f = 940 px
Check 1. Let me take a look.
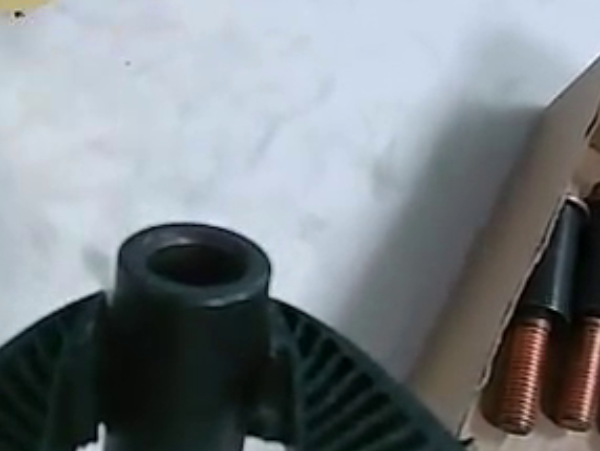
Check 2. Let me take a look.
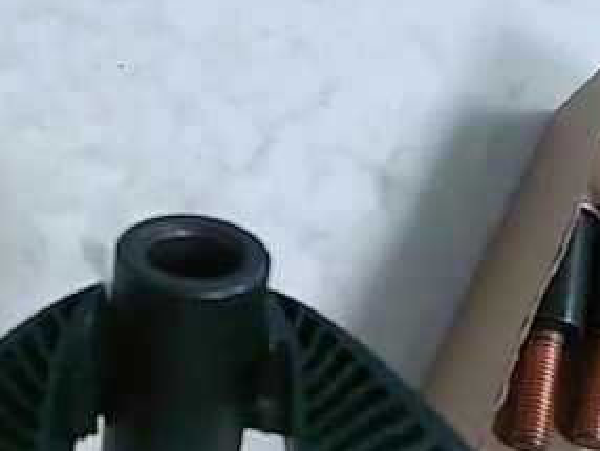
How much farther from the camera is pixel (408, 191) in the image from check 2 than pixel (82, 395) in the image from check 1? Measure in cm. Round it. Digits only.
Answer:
14
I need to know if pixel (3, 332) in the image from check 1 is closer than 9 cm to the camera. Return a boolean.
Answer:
false
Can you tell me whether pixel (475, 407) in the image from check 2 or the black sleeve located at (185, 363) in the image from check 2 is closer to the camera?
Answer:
black sleeve located at (185, 363) in the image from check 2
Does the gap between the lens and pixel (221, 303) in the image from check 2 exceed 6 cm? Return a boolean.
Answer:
true
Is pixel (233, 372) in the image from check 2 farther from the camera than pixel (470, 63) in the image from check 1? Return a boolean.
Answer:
false
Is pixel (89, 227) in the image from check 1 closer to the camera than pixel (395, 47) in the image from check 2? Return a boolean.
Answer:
true
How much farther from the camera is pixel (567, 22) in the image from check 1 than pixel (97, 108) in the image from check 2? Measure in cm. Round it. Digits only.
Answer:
9
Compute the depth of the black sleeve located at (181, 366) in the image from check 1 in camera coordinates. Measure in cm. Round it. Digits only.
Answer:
12
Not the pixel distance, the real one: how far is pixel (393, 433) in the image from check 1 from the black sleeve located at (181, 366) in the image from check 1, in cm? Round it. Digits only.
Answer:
3
